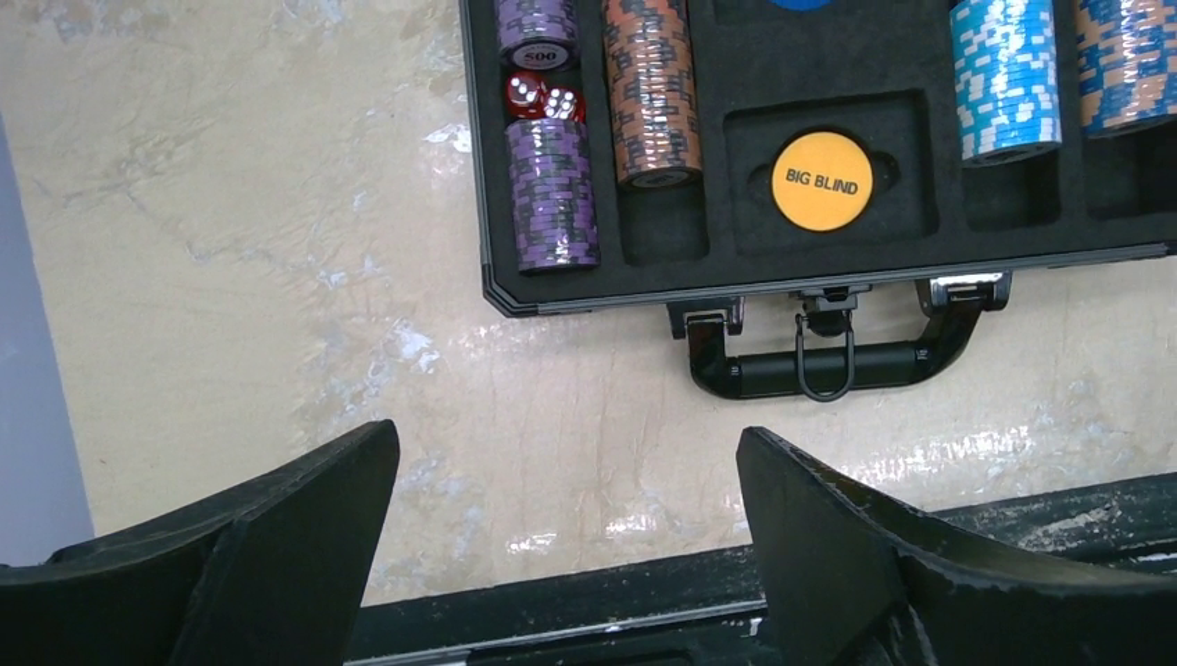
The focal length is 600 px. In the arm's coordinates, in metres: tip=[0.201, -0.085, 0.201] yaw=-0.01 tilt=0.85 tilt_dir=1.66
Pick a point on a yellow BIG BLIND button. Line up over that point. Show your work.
Yellow BIG BLIND button: at (823, 176)
Going straight down, the gripper lands at: (618, 380)
Offset right in the image: about 0.102 m
Offset up in the image: about 0.103 m
Image right, in the arm's axes = (cos(yaw), sin(yaw)) = (cos(-0.01), sin(-0.01)) = (1.000, -0.010)
Image up, in the arm's axes = (-sin(yaw), cos(yaw)) = (0.010, 1.000)
Move = offset right * image right + offset up * image up = 0.102 * (1.000, -0.010) + 0.103 * (0.010, 1.000) = (0.103, 0.102) m
Goal = tip + move = (0.201, -0.085) + (0.103, 0.102) = (0.304, 0.017) m
Length of the move = sqrt(0.103^2 + 0.102^2) = 0.145 m
Lined up before moving (within 0.02 m)? 0.145 >= 0.02, so no
